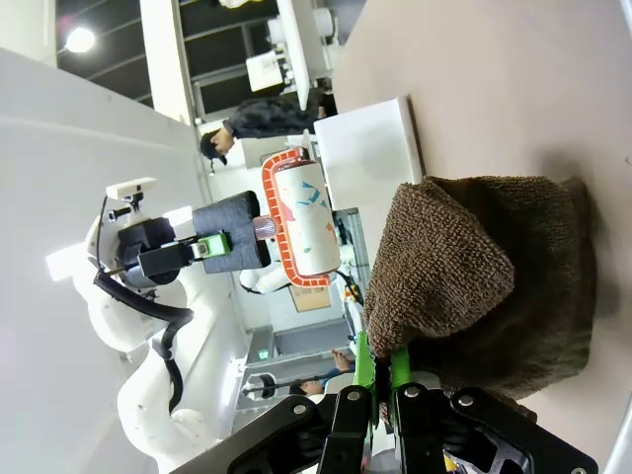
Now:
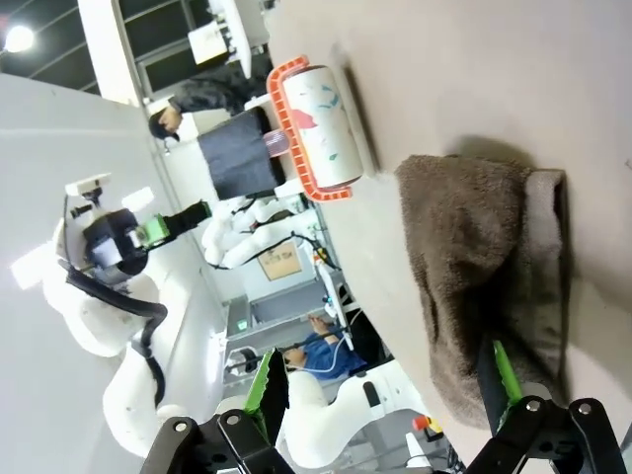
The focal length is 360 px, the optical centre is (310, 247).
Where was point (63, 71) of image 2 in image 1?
[120, 79]
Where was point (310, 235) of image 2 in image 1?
[345, 270]
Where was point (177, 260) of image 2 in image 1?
[208, 280]
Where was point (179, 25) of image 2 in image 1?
[237, 50]
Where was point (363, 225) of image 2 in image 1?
hidden
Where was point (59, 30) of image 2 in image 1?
[120, 38]
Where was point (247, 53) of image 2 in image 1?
[305, 85]
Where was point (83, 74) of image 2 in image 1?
[139, 85]
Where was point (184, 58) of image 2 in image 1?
[240, 84]
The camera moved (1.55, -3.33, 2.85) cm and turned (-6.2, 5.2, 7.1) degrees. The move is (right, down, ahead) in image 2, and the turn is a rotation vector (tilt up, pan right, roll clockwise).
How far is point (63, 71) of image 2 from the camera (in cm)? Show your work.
In image 1: (120, 79)
Lens distortion: too large to triangulate
Depth by eye ≈ 392.3 cm
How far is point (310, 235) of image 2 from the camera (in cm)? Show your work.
In image 1: (345, 270)
Lens distortion: small
With the camera's turn undone = (345, 270) rotated by (6.2, -5.2, -7.1) degrees = (312, 229)
Shift in y = 229 - 235 = -6 px, too small to triangulate
Depth by eye ≈ 217.1 cm
